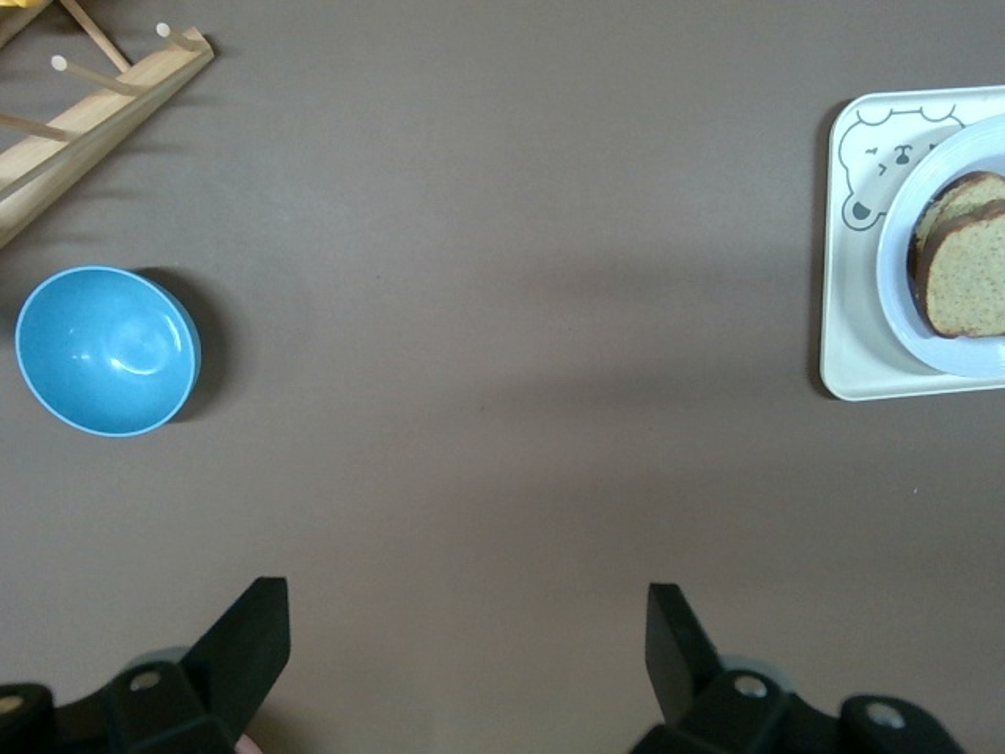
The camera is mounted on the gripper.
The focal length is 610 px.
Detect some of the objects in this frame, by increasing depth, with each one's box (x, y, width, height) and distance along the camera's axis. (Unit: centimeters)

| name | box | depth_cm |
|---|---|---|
| wooden rack | [0, 0, 214, 247] | 44.6 |
| bread slice | [915, 199, 90, 139] | 49.8 |
| white plate | [876, 116, 129, 261] | 50.4 |
| blue bowl | [16, 265, 185, 172] | 50.5 |
| bread slice | [908, 171, 97, 105] | 50.9 |
| white tray | [821, 86, 184, 315] | 52.5 |

